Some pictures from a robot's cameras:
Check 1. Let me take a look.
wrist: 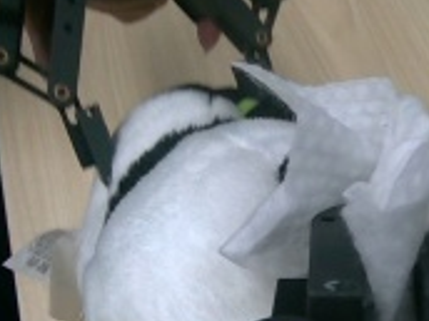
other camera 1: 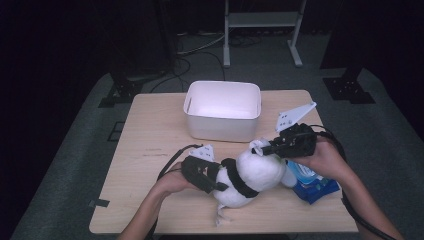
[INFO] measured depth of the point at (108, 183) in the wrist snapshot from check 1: 22 centimetres
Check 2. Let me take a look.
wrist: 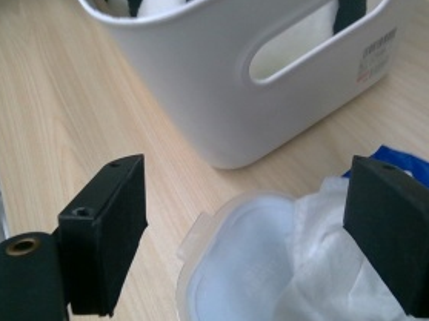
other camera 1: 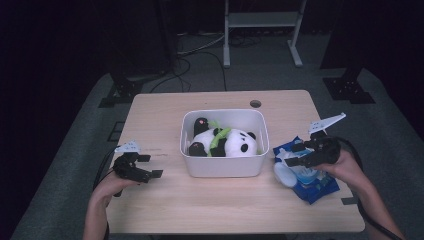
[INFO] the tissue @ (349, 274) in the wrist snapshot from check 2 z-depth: 15 centimetres
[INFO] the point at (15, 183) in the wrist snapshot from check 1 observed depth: 36 centimetres
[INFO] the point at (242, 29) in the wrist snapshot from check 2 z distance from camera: 13 centimetres
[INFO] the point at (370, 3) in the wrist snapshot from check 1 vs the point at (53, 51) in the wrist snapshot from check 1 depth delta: 19 centimetres
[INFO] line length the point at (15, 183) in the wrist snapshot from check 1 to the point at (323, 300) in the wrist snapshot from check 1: 32 centimetres
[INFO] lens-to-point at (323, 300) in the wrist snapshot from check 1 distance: 7 centimetres
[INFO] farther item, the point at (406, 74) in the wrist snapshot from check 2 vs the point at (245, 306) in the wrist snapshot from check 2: The point at (406, 74) in the wrist snapshot from check 2
